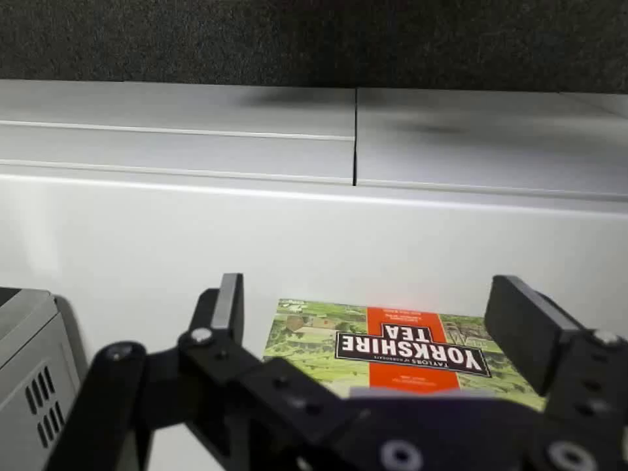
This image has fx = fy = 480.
> What depth would a depth sensor at the camera report for the spot at (579, 441)? Tell me briefly.
About 81 millimetres from the camera.
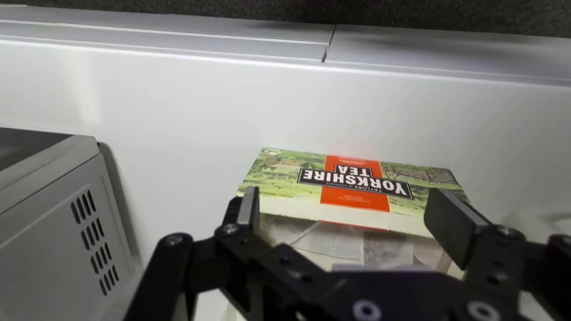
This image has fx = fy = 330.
> What depth would a depth sensor at the camera report for the spot at (144, 57)? Tell me briefly.
About 419 millimetres from the camera.
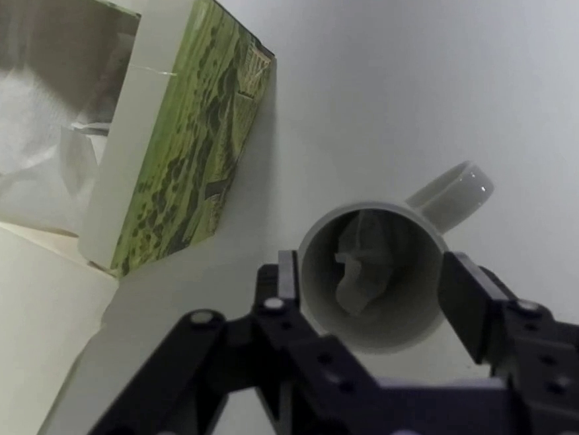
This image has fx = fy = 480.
> What depth would a depth sensor at the camera report for the spot at (67, 363)? Tell me briefly.
About 217 millimetres from the camera.
